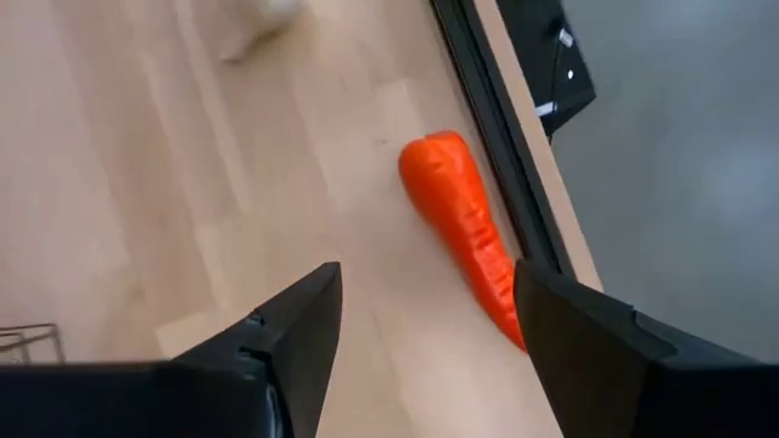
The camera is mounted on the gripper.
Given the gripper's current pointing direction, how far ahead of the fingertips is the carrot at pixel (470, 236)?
roughly 10.1 cm
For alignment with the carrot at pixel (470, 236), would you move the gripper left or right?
right
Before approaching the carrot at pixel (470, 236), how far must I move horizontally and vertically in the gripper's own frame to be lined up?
3.3 cm right, then 2.7 cm down
